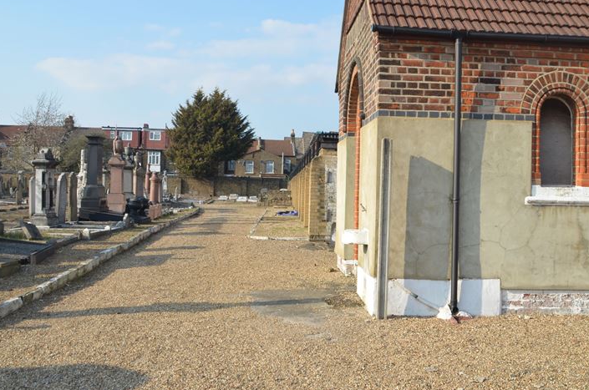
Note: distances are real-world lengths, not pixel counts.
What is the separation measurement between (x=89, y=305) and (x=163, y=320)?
135cm

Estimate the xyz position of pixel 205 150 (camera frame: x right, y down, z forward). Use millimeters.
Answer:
(-8672, -4350, 59990)

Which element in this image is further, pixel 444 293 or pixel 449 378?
pixel 444 293

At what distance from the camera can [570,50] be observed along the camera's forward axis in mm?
7741

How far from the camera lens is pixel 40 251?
1167 cm

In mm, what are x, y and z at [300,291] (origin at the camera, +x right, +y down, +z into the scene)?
(89, 1443, 9311)

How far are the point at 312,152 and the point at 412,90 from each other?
41.9ft

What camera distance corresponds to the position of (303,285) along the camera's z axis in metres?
9.83

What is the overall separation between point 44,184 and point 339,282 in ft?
35.6

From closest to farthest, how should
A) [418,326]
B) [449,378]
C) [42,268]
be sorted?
[449,378]
[418,326]
[42,268]

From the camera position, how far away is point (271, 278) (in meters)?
10.5

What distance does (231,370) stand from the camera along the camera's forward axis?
5479mm

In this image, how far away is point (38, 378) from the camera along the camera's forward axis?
5172mm

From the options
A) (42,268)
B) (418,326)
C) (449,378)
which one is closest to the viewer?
(449,378)

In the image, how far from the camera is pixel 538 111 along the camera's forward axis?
7.75 m

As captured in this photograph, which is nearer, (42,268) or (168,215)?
(42,268)

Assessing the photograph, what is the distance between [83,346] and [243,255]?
747 cm

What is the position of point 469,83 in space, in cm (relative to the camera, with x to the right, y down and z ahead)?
(220, -140, 763)

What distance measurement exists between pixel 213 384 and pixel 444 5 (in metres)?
5.45

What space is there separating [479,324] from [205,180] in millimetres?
55454

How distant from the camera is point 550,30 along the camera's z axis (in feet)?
25.0

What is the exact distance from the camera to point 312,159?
17458 millimetres

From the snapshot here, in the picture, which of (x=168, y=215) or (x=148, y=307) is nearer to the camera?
(x=148, y=307)
